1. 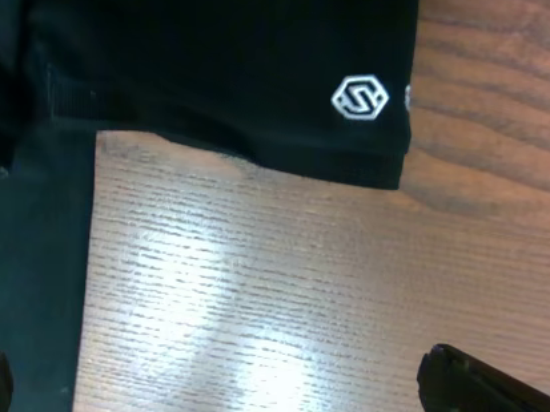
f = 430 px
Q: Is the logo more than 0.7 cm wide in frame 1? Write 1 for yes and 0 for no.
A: 1
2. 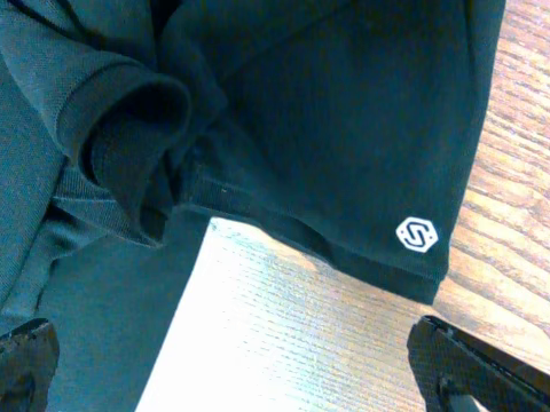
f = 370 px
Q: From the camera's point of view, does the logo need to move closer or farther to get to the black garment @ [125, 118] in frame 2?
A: closer
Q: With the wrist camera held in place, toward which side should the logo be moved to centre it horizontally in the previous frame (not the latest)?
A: left
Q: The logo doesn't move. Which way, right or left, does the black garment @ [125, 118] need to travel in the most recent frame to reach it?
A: right
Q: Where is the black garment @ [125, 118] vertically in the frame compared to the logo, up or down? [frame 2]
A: up
